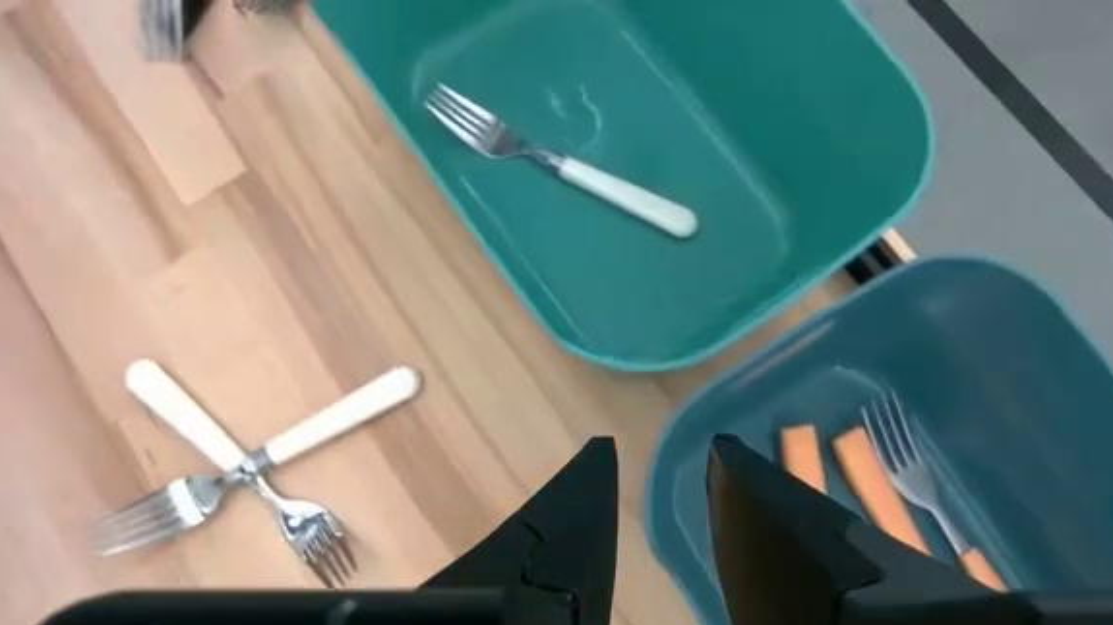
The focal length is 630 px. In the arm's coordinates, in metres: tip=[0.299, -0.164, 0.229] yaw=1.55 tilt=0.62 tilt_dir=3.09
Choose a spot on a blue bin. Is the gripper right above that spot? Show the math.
Blue bin: pixel (1079, 368)
Going straight down, the gripper lands at: (619, 501)
Gap right in the picture ≈ 0.179 m
Gap up in the picture ≈ 0.048 m
Picture right, in the arm's axes = (cos(yaw), sin(yaw)) = (cos(1.55), sin(1.55)) = (0.021, 1.000)
Picture up, in the arm's axes = (-sin(yaw), cos(yaw)) = (-1.000, 0.021)
Move = gap right × picture right + gap up × picture up = 0.179 × (0.021, 1.000) + 0.048 × (-1.000, 0.021) = (-0.044, 0.180) m
New position = tip + move = (0.299, -0.164) + (-0.044, 0.180) = (0.255, 0.016) m
Length of the move = √((-0.044)² + 0.180²) = 0.185 m
Lined up (within 0.02 m)? 0.185 ≥ 0.02, so no
